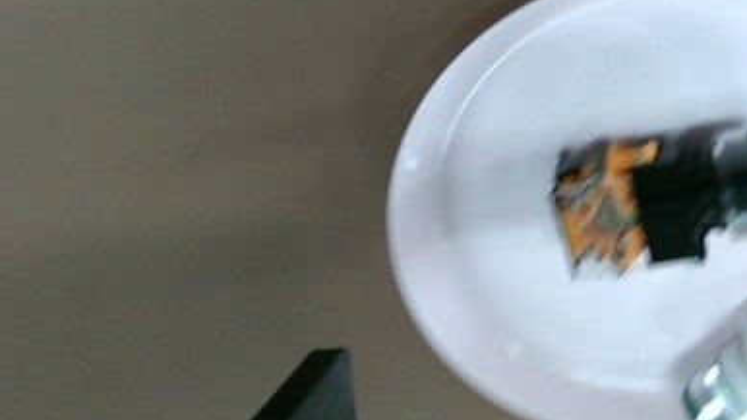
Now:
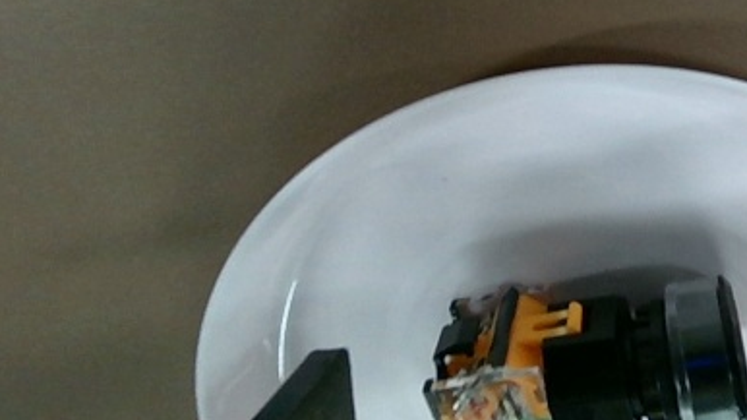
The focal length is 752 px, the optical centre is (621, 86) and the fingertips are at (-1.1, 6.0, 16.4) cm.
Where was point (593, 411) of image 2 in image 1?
[665, 210]
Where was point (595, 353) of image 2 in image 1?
[666, 173]
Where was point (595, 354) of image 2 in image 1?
[666, 174]
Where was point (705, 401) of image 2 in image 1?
[744, 202]
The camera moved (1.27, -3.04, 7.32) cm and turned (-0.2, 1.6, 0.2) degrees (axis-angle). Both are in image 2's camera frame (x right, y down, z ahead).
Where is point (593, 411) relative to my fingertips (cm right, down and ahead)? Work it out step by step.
Same point in image 1: (665, 210)
Lens distortion: small
Without the rotation = (665, 210) rotated by (0.2, -1.6, -0.2) degrees = (644, 207)
Shift in y = 207 − 411 = -204 px
Pixels from centre = 207 − 86 = 121 px
Depth = (focal length × move down − pixels from centre × move ahead) / shift = (752 × (-3.04) − 121 × 7.32) / (-204) = (-2286.08 − 885.72) / (-204) = -3171.8 / (-204) = 15.5 cm
Right of the camera = (x − centre x) × depth / focal length = (593 − 621) × 15.5 / 752 = -0.6 cm
Down from the camera = (y − centre y) × depth / focal length = (411 − 86) × 15.5 / 752 = 6.7 cm
Offset = (right, down, depth) − fingertips = (-0.6, 6.7, 15.5) − (-1.1, 6.0, 16.4) = (0.5, 0.7, -0.9) cm
Between the fingers? yes
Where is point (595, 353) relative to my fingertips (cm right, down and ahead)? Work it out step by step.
Same point in image 1: (666, 173)
Lens distortion: small
Without the rotation = (666, 173) rotated by (0.2, -1.6, -0.2) degrees = (645, 170)
Shift in y = 170 − 353 = -183 px
Pixels from centre = 170 − 86 = 84 px
Depth = (focal length × move down − pixels from centre × move ahead) / shift = (752 × (-3.04) − 84 × 7.32) / (-183) = (-2286.08 − 614.88) / (-183) = -2900.96 / (-183) = 15.9 cm
Right of the camera = (x − centre x) × depth / focal length = (595 − 621) × 15.9 / 752 = -0.5 cm
Down from the camera = (y − centre y) × depth / focal length = (353 − 86) × 15.9 / 752 = 5.6 cm
Offset = (right, down, depth) − fingertips = (-0.5, 5.6, 15.9) − (-1.1, 6.0, 16.4) = (0.6, -0.4, -0.5) cm
Between the fingers? yes
